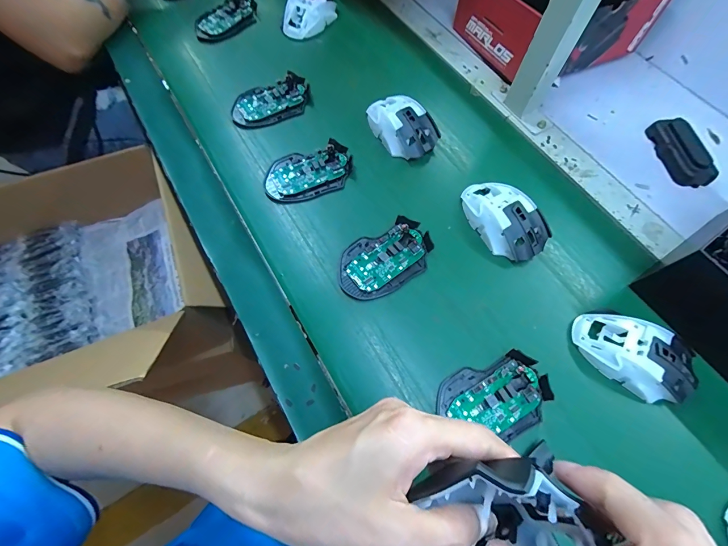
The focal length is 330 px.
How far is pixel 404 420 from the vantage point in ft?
0.531

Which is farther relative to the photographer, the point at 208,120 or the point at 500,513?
the point at 208,120

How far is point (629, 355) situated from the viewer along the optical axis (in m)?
0.326

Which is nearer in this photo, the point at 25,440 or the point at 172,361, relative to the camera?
the point at 25,440

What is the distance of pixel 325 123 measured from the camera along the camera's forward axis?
1.498 feet

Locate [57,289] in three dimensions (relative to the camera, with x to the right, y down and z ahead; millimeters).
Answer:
(-621, 34, 677)

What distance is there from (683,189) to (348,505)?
0.574 meters

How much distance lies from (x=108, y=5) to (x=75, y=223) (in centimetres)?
47.0

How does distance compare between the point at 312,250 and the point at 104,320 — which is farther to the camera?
the point at 104,320

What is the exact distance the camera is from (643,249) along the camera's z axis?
410 millimetres

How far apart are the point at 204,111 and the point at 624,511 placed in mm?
610

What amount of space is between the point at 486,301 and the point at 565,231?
14.6 cm

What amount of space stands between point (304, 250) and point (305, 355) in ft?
0.399

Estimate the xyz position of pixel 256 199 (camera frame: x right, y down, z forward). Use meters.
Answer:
(-0.136, -0.093, 0.422)

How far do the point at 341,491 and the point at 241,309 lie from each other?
0.256 m

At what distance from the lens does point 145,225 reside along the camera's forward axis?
0.748m

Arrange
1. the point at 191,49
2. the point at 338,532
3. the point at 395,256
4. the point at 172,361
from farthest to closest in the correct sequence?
the point at 172,361 → the point at 191,49 → the point at 395,256 → the point at 338,532

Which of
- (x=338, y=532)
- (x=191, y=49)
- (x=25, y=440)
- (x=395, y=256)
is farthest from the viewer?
(x=191, y=49)

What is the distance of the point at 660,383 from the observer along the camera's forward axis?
0.319m

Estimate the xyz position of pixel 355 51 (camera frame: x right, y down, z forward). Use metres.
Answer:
(-0.014, -0.353, 0.532)

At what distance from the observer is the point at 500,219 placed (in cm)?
38.4

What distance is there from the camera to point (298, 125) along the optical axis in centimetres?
45.8

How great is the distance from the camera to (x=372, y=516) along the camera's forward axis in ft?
0.479
